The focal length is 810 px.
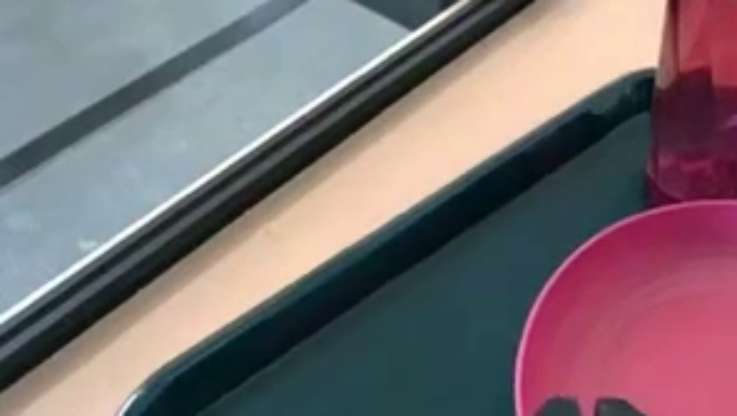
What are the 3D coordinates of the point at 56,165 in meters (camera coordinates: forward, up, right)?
(1.793, 0.078, -0.621)

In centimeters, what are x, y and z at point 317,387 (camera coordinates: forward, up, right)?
(41.7, -9.2, -2.5)

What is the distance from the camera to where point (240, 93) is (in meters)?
1.883

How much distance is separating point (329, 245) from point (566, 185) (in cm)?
14.9

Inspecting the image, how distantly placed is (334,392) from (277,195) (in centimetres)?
14.2

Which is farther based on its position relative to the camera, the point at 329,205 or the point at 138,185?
the point at 138,185

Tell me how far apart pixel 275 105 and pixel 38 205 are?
50.7 centimetres

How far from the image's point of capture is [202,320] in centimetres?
45.0

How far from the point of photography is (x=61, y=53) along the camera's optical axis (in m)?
2.036

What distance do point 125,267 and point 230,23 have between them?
5.509 feet

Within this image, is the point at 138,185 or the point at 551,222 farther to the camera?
the point at 138,185

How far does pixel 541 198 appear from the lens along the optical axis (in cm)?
48.9

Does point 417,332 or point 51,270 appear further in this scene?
point 51,270

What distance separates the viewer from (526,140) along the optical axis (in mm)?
493

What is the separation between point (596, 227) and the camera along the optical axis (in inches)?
18.41

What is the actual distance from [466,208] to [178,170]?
1.344 meters

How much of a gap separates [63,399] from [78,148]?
1.467 meters

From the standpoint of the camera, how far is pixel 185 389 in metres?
0.412

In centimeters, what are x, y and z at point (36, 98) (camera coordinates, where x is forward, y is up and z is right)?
(193.7, 22.9, -70.5)

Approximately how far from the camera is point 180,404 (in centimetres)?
41.2

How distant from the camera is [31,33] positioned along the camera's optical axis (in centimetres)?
209.5
